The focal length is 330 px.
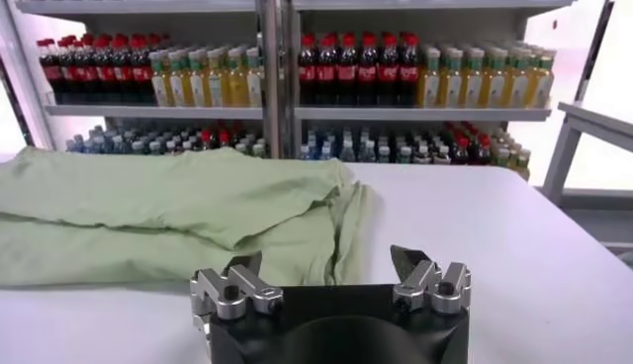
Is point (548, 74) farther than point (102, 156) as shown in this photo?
Yes

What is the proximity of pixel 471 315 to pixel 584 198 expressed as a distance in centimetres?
213.0

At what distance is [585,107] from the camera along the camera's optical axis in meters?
0.879

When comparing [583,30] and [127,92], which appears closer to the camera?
[127,92]

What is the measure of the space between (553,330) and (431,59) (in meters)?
1.024

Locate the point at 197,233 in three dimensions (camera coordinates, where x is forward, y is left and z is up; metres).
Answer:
(0.337, 0.127, -0.049)

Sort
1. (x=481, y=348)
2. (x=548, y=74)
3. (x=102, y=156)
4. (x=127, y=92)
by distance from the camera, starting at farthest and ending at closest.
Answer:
(x=127, y=92) > (x=548, y=74) > (x=102, y=156) > (x=481, y=348)

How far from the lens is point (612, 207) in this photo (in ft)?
6.165

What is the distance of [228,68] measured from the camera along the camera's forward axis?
117.8cm

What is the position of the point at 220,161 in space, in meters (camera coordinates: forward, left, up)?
(0.513, 0.157, 0.038)

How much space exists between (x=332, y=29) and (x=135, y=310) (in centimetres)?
134.2

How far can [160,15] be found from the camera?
4.534 ft

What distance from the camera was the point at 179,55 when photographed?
3.861ft

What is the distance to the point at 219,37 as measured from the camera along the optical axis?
55.43 inches

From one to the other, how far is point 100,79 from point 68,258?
1.187 m

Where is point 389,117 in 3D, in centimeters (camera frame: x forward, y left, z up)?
(115.4, -24.2, 24.1)

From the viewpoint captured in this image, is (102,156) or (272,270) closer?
(272,270)

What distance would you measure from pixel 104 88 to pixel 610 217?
2581 millimetres

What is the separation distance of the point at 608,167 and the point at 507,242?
2.006m

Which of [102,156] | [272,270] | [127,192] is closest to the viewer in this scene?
[272,270]

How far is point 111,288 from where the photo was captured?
0.268 metres

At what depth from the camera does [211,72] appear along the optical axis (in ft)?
3.838

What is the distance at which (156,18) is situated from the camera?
139.2 cm
